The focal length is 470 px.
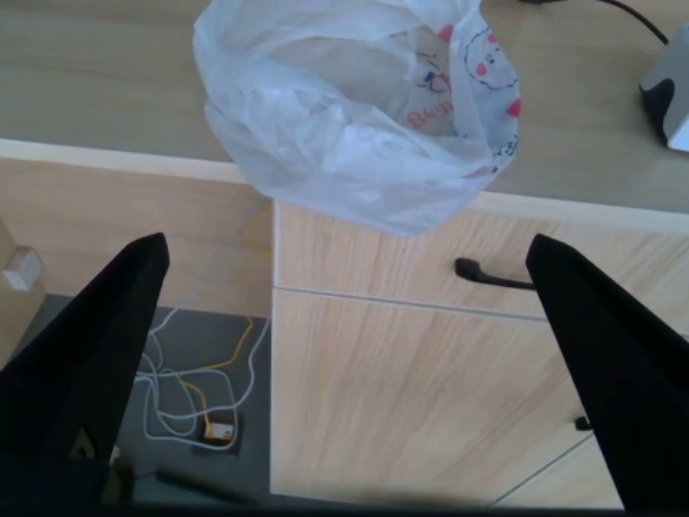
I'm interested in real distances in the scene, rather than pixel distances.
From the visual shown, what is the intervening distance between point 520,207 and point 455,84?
12.7 cm

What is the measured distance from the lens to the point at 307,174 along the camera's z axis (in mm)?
298

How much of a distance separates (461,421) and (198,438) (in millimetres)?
723

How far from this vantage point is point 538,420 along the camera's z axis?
2.085ft

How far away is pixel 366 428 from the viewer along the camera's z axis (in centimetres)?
69.9

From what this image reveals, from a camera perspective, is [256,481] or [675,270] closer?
[675,270]

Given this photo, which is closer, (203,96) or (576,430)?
(203,96)

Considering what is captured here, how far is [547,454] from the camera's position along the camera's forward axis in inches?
28.43

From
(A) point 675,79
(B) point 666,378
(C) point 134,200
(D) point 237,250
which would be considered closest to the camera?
(B) point 666,378

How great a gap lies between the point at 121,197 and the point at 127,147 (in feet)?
2.416

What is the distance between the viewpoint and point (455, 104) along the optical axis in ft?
1.303

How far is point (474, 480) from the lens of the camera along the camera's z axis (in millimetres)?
832

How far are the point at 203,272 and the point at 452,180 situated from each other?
0.987 m

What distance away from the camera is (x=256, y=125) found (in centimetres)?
29.7

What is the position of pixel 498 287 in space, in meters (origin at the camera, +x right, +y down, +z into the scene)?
(0.139, 0.027, 0.444)

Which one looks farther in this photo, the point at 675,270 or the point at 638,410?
the point at 675,270

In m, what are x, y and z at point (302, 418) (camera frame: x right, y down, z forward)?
(-0.064, 0.235, 0.689)

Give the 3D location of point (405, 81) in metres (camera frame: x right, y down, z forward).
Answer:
(0.053, -0.158, 0.428)

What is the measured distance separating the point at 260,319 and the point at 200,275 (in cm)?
22.6

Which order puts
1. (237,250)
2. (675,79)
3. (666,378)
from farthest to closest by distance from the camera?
(237,250)
(675,79)
(666,378)

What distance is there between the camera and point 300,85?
0.286m

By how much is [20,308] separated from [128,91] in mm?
1051

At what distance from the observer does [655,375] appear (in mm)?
86
